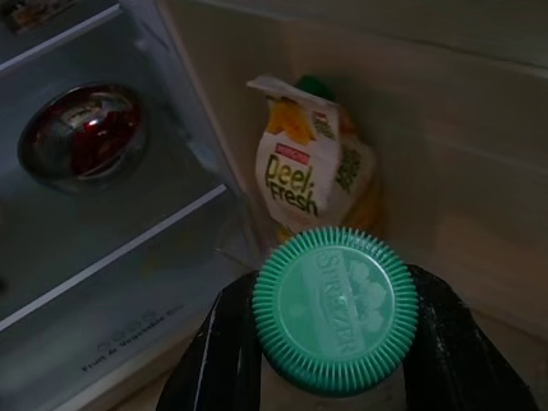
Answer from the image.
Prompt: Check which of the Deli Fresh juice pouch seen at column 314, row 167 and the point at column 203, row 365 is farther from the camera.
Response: Deli Fresh juice pouch seen at column 314, row 167

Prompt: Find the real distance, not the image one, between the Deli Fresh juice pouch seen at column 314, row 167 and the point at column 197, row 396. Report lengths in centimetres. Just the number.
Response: 27.0

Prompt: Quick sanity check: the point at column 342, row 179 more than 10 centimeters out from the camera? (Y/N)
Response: Y

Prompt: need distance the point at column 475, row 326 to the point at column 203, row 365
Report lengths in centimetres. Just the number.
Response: 4.5

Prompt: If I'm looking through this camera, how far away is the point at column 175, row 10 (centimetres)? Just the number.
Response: 30.9

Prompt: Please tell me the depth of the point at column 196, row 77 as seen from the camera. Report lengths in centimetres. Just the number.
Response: 34.2

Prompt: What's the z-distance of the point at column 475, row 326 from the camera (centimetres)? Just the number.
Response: 8.4

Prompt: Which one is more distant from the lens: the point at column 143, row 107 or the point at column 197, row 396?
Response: point at column 143, row 107

